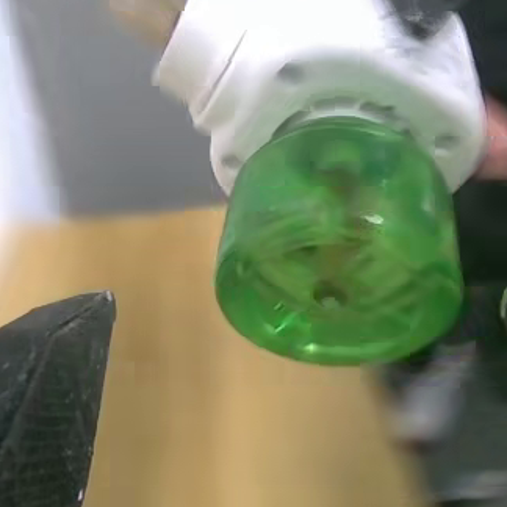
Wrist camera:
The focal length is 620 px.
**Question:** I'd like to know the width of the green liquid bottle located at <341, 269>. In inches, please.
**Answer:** approx. 1.7 in

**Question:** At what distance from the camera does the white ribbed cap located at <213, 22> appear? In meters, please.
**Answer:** approx. 0.124 m

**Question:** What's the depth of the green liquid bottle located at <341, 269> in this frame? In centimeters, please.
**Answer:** approx. 10.7 cm

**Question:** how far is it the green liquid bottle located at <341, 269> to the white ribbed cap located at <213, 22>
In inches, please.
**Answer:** approx. 2.3 in

